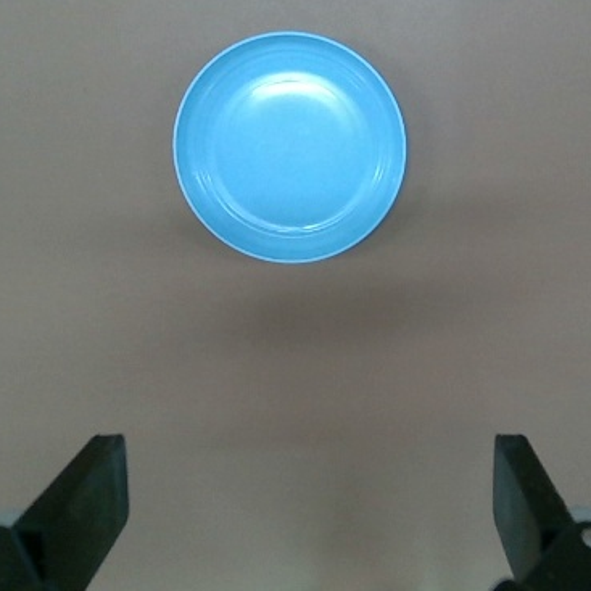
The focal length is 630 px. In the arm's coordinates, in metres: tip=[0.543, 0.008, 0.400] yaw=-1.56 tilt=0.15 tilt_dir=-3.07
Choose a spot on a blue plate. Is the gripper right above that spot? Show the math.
Blue plate: pixel (290, 140)
Where the gripper would land: (335, 176)
Error right in the image: about -0.039 m
Error up in the image: about 0.031 m
Image right, in the arm's axes = (cos(yaw), sin(yaw)) = (cos(-1.56), sin(-1.56)) = (0.011, -1.000)
Image up, in the arm's axes = (-sin(yaw), cos(yaw)) = (1.000, 0.011)
Move = error right * image right + error up * image up = -0.039 * (0.011, -1.000) + 0.031 * (1.000, 0.011) = (0.031, 0.039) m
Target = tip + move = (0.543, 0.008) + (0.031, 0.039) = (0.574, 0.047) m
Length of the move = sqrt(0.031^2 + 0.039^2) = 0.050 m
Lined up (within 0.02 m)? 0.050 >= 0.02, so no
